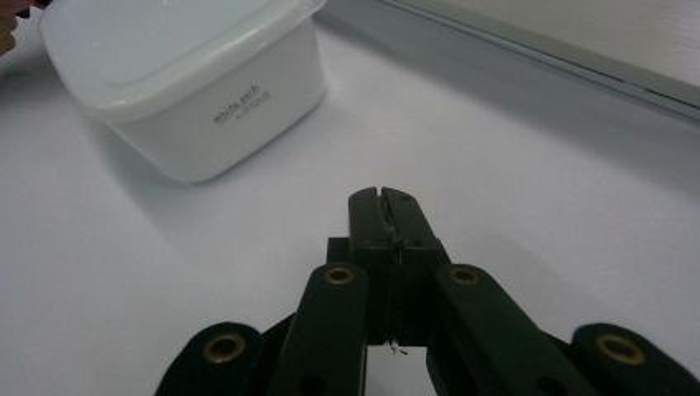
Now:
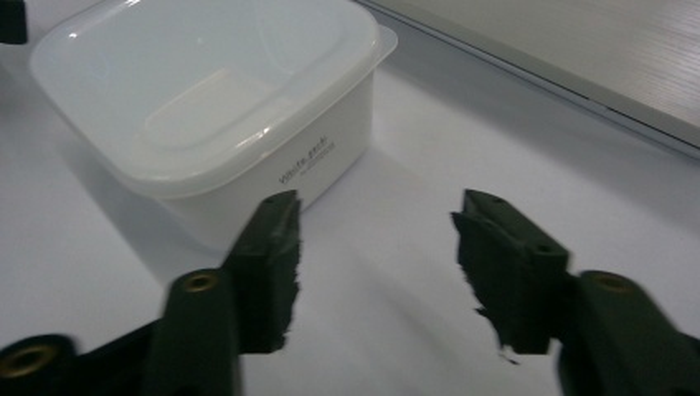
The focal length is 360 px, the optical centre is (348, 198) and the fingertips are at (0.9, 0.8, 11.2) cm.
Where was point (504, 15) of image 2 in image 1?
out of view
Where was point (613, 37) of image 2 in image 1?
[648, 9]
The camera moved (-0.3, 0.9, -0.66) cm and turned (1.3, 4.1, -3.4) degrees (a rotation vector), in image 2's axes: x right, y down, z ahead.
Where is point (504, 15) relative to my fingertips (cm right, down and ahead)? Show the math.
In image 1: out of view, so can't triangulate
Estimated depth: about 21.9 cm
Right of the camera: about 9.6 cm
Down from the camera: about -11.3 cm
From the fingertips = (right, down, depth) - fingertips = (9.6, -11.3, 21.9) - (0.9, 0.8, 11.2) = (8.7, -12.1, 10.7) cm
Is that point where the fingertips would close? no
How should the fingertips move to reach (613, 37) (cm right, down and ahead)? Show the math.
In image 1: (648, 9)
Lens distortion: small, but there's too little parallax to triangulate reliably
Estimated depth: about 20.1 cm
Right of the camera: about 15.0 cm
Down from the camera: about -9.2 cm
From the fingertips = (right, down, depth) - fingertips = (15.0, -9.2, 20.1) - (0.9, 0.8, 11.2) = (14.1, -10.0, 8.9) cm
Is that point where the fingertips would close? no
